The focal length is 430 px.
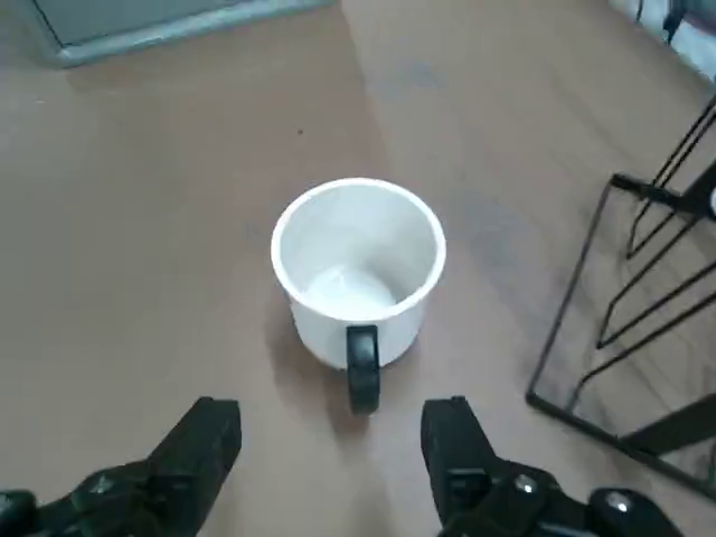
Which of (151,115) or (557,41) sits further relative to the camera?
(557,41)

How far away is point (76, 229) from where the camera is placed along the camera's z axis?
347 mm

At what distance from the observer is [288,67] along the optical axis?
1.552ft

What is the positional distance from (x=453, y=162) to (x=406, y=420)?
23.7cm

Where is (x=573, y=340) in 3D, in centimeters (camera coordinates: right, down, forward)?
(14.7, 4.7, 30.0)

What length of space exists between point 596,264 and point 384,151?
0.672 feet

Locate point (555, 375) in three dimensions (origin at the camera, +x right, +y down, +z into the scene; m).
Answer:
(0.129, 0.068, 0.286)

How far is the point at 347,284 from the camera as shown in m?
0.319

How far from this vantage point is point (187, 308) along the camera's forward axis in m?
0.310

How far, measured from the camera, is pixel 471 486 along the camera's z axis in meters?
0.101

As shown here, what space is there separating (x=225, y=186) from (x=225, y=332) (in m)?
0.141

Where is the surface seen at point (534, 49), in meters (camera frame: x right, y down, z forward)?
(0.201, -0.260, 0.500)

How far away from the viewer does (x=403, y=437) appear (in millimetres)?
263

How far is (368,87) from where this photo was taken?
45.6 centimetres

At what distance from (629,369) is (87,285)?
1.275ft

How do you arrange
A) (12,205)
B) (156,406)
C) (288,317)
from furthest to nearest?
(12,205), (288,317), (156,406)

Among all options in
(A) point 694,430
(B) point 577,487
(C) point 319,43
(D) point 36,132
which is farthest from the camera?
(C) point 319,43

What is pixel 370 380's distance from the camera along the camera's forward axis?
213 millimetres

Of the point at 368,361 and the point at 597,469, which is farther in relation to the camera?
the point at 597,469

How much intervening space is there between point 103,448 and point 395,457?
0.575 feet

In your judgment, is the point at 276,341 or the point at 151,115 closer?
the point at 276,341

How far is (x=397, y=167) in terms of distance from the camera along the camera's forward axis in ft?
1.282

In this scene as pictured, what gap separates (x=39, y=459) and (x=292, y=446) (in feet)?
0.489
